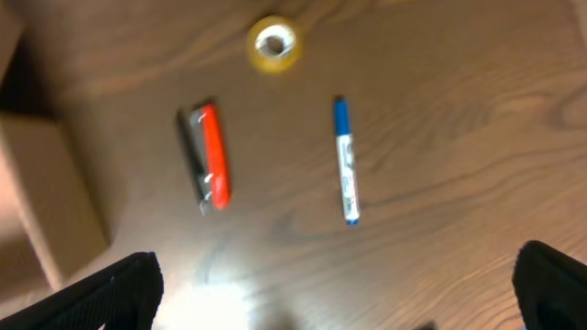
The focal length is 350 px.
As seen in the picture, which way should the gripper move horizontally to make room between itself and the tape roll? Right.
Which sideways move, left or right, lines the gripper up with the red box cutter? Left.
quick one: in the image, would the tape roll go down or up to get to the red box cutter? Down.
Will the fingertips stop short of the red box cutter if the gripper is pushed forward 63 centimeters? No.
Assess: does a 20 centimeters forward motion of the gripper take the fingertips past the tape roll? No.
